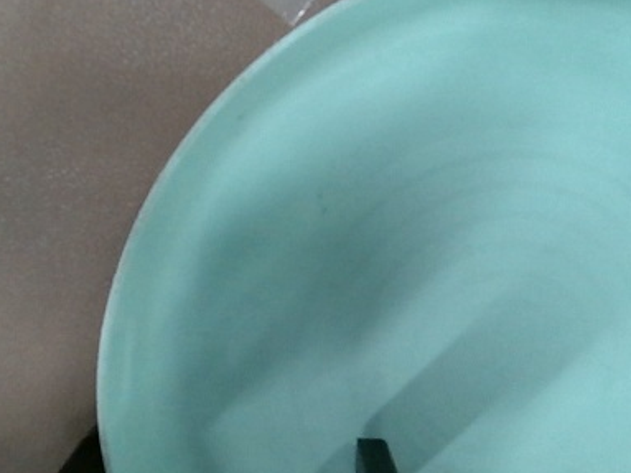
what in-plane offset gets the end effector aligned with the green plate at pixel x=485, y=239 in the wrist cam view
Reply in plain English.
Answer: Along its own axes, the gripper should go toward the green plate at pixel x=485, y=239 by 2.4 in right and 2.4 in up.
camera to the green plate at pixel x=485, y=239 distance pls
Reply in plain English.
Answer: The image puts the green plate at pixel x=485, y=239 at a depth of 5.9 in.
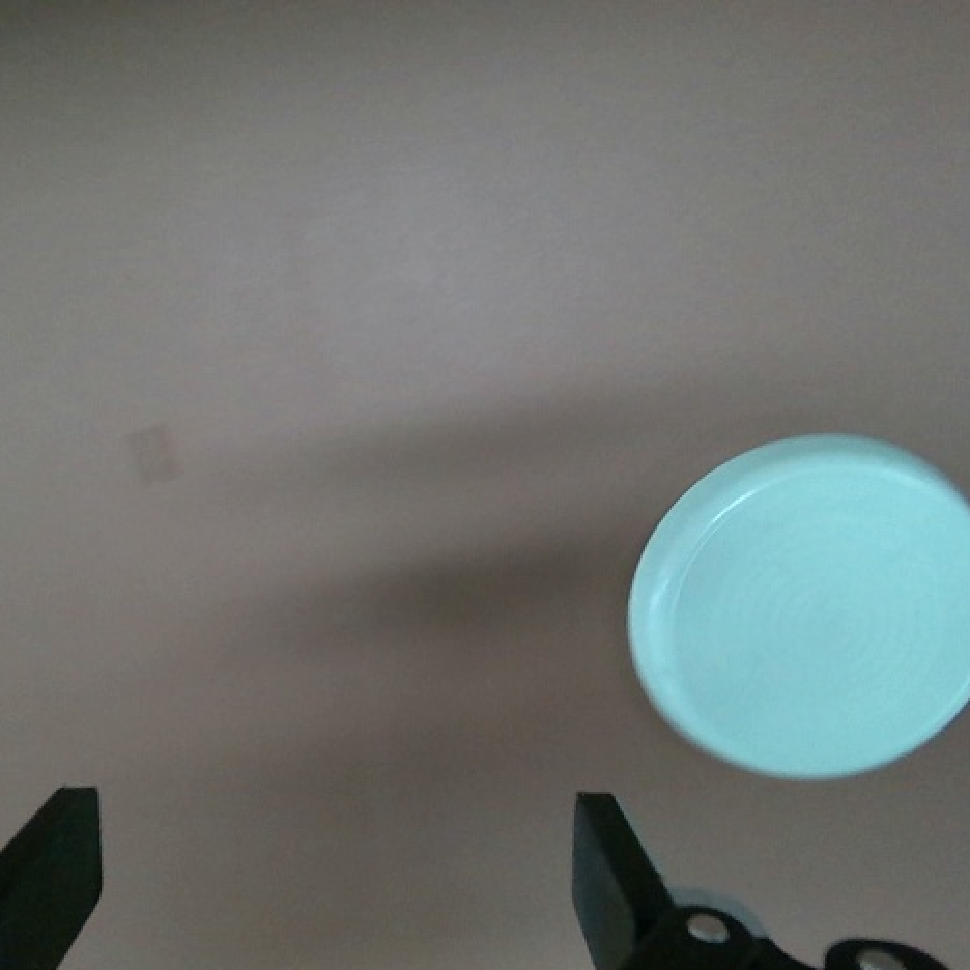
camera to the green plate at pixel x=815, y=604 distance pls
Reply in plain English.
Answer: The image puts the green plate at pixel x=815, y=604 at a depth of 16.4 in.
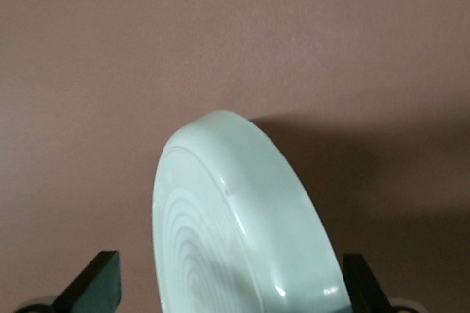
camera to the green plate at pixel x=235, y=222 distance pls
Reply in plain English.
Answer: The image puts the green plate at pixel x=235, y=222 at a depth of 5.1 in.
